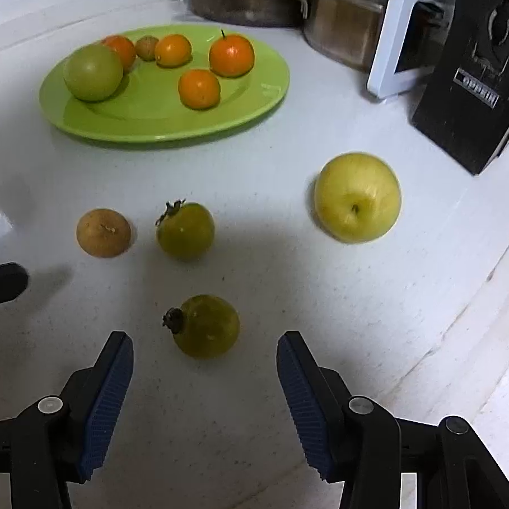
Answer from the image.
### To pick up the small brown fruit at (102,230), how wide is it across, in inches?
Looks like 1.1 in.

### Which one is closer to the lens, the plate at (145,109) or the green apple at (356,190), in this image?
It's the green apple.

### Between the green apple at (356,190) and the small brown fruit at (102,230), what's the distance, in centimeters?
Somewhere around 12.9 cm.

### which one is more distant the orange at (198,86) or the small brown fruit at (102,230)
The orange is more distant.

